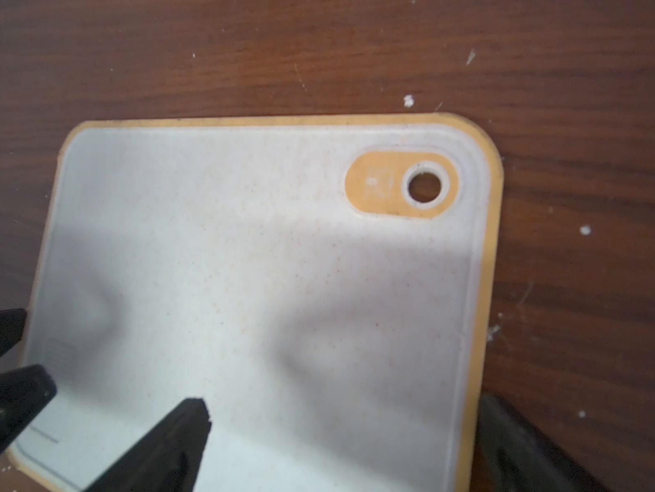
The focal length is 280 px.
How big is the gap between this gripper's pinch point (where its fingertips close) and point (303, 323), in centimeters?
3.3

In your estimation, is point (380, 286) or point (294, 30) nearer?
point (380, 286)

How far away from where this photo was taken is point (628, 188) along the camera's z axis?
89mm

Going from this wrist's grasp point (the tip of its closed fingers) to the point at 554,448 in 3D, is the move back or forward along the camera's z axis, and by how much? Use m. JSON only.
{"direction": "back", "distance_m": 0.030}

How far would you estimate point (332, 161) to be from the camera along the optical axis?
0.12 meters

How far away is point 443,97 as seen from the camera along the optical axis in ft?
0.37

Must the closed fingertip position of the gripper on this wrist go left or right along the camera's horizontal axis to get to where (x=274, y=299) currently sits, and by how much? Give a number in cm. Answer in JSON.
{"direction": "left", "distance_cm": 2.5}

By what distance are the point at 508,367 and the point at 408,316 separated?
1.41 inches

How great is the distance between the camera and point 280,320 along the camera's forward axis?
4.84 inches

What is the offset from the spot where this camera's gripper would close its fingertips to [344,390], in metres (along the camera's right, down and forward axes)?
(0.005, 0.003, 0.015)

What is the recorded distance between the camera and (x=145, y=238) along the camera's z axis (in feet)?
0.52

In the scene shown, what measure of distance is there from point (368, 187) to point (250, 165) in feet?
0.20

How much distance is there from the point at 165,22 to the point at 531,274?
23.9 centimetres

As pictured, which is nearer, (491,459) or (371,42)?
(491,459)

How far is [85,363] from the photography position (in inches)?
6.46

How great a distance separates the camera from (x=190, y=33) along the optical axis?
0.549 feet

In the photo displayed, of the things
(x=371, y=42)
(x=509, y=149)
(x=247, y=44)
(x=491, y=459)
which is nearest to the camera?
(x=491, y=459)

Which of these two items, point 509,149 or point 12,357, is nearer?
point 509,149

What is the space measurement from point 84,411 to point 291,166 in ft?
0.59

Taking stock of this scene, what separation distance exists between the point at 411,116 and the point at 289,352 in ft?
0.35

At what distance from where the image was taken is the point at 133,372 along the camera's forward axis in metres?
0.15

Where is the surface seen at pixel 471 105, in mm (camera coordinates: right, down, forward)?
(57, -51, 108)

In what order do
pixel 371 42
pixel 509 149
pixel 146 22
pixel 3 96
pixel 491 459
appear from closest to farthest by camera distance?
pixel 491 459 < pixel 509 149 < pixel 371 42 < pixel 146 22 < pixel 3 96

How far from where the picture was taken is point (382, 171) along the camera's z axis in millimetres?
115

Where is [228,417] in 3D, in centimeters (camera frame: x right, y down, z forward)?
(-4.6, 7.4, 12.7)

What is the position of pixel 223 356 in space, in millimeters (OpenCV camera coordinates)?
(-49, 49, 131)

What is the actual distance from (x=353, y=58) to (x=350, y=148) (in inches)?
1.64
